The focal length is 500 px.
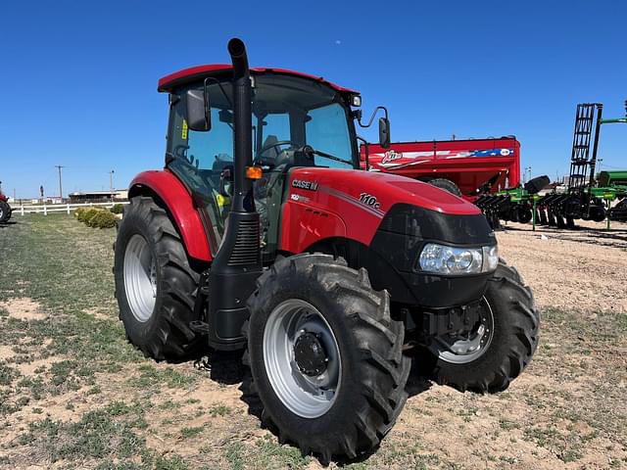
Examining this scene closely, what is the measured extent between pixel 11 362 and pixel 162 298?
5.31 feet

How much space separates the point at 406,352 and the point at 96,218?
19.4 meters

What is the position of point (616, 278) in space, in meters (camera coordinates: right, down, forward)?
(4.83, 0.69, 7.98)

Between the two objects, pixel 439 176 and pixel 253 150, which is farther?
pixel 439 176

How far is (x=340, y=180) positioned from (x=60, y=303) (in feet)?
16.4

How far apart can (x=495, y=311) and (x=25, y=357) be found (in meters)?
4.01

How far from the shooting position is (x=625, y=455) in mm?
2941

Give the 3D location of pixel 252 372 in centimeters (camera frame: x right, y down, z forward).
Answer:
(-39, 87, 318)

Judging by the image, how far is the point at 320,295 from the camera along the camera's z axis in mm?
2783

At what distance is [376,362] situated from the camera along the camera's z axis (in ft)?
8.40

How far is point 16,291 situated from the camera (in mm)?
7238

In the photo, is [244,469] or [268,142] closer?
[244,469]

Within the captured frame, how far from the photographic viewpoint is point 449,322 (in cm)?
301

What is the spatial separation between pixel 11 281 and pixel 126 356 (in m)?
4.74

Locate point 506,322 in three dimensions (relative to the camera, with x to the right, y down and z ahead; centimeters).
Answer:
(137, 62, 355)

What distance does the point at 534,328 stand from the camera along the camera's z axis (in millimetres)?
3576

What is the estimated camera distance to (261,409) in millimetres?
3504

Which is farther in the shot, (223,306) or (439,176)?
(439,176)

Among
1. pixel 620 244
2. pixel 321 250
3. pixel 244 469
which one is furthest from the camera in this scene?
pixel 620 244

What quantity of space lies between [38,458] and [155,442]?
643 mm

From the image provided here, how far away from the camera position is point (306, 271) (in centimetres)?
289

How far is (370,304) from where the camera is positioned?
269 centimetres

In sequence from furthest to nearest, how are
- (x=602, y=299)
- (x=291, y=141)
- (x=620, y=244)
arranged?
(x=620, y=244) → (x=602, y=299) → (x=291, y=141)
